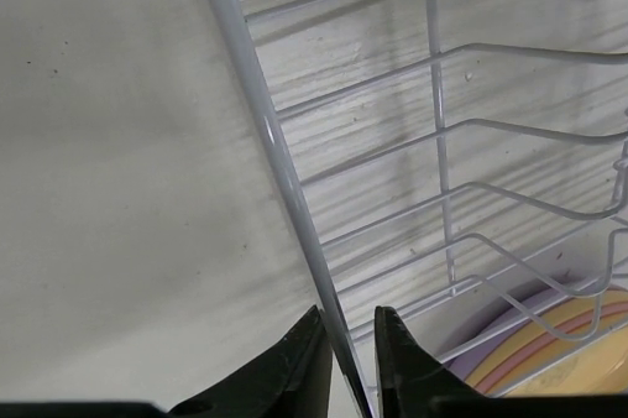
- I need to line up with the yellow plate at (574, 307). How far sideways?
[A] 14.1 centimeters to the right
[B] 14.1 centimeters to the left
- A
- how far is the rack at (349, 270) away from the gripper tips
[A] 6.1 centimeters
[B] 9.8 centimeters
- B
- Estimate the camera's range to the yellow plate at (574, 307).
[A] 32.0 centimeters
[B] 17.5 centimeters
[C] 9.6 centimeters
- A
